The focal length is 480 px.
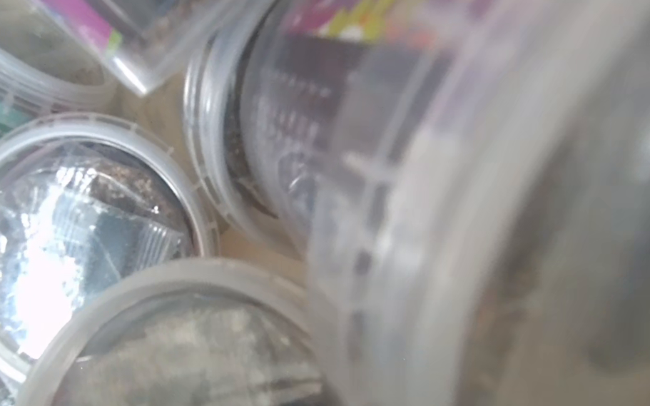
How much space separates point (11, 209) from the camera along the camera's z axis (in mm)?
99

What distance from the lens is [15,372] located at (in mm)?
98

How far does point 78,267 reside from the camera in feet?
0.336

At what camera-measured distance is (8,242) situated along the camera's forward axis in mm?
99

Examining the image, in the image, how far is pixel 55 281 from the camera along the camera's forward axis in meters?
0.101

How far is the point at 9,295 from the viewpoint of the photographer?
0.099m

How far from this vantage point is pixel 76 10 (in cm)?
6.9

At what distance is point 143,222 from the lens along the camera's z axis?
10.8cm
